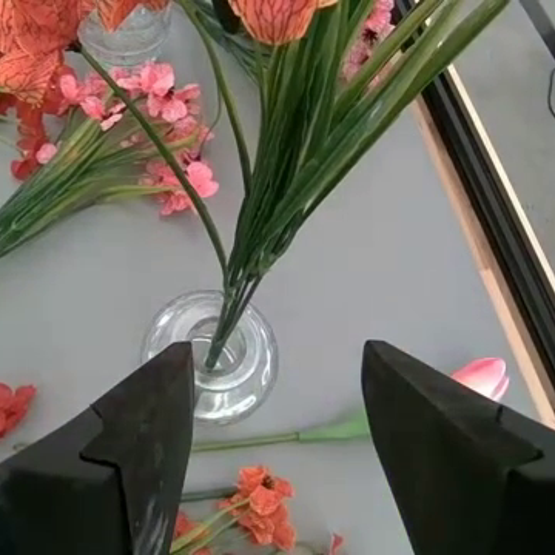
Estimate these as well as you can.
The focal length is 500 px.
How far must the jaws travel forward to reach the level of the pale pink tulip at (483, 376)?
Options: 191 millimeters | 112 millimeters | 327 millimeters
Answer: 191 millimeters
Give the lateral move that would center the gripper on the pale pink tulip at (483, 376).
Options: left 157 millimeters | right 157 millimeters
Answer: right 157 millimeters
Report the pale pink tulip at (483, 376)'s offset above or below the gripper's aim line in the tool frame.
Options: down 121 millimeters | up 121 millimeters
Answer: down 121 millimeters
